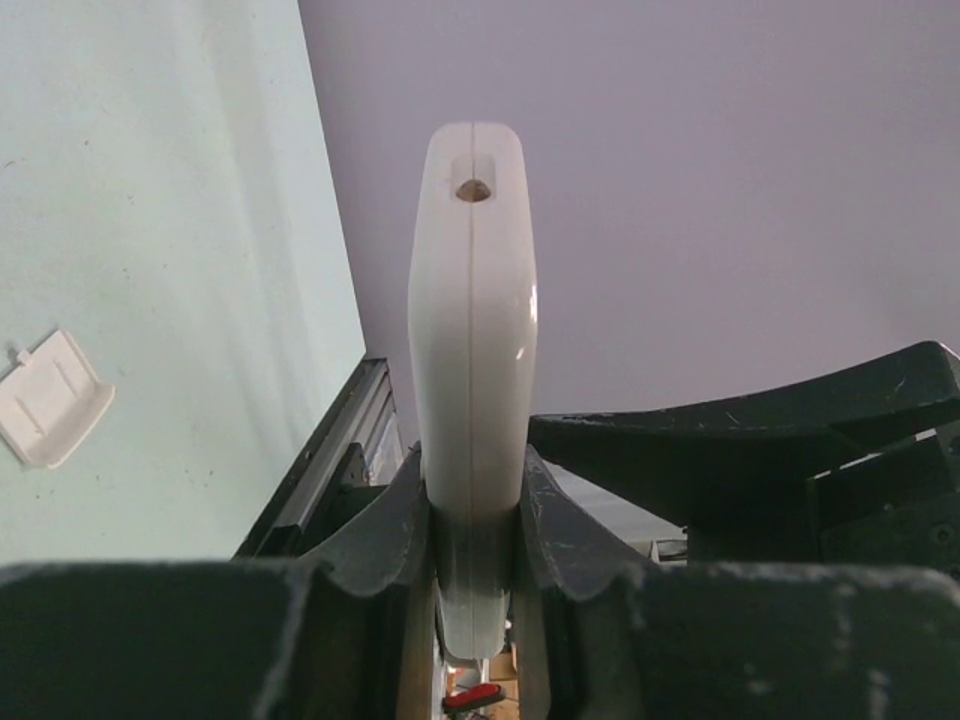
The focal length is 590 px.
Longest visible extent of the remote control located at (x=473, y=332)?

0.11 meters

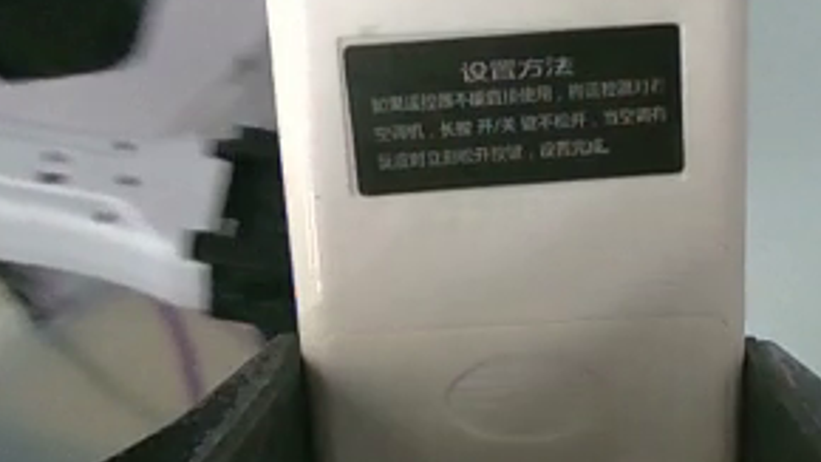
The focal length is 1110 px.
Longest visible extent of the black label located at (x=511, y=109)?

0.04 meters

